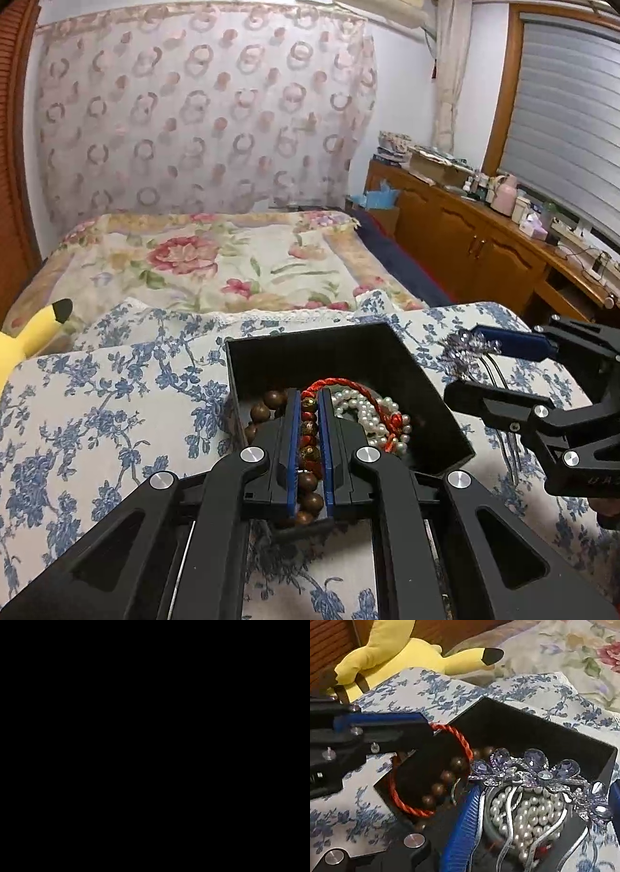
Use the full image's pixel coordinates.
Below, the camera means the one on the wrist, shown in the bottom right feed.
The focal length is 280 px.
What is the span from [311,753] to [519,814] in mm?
95

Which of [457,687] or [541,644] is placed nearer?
[457,687]

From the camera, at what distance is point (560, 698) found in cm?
63.2

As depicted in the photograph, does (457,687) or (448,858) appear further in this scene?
(457,687)

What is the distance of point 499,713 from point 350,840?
0.18 m

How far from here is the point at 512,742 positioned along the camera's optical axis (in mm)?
248

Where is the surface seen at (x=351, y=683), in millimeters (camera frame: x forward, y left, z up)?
(636, 281, 137)

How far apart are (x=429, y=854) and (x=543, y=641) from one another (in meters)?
1.05

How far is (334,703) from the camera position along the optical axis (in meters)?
0.18

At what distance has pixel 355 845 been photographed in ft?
0.78

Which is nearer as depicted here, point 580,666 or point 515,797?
point 515,797

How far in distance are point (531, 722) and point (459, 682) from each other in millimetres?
190

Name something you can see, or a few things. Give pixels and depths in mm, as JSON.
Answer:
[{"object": "silver hair comb", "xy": [535, 773], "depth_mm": 115}, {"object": "black box", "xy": [594, 748], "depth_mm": 187}, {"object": "yellow plush toy", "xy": [395, 653], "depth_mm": 663}]

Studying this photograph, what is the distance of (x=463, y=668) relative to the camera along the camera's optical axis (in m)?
0.71

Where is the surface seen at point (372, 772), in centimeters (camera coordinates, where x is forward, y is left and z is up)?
(29.9, 10.2, -3.0)

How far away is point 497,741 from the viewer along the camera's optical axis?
261 millimetres

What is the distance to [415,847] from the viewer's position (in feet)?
0.27

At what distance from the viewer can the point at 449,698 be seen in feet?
1.21
